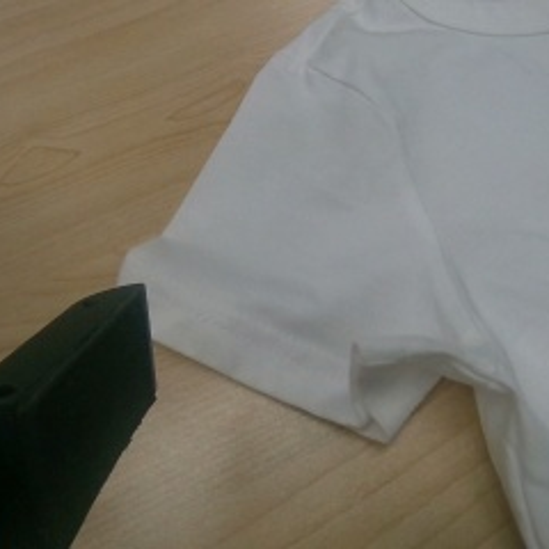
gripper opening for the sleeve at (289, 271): 10.7cm
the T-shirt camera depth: 19.9cm
